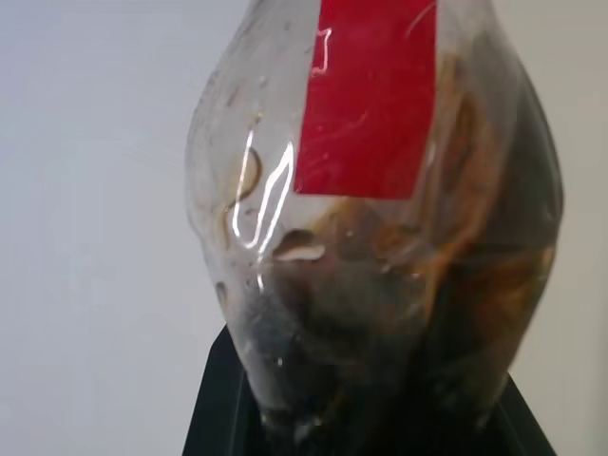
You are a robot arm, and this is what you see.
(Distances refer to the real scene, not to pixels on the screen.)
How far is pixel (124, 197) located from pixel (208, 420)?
33.7 cm.
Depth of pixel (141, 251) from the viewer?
35.8 cm.
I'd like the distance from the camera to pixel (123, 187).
35.3 cm.
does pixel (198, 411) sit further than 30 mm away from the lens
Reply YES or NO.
YES.
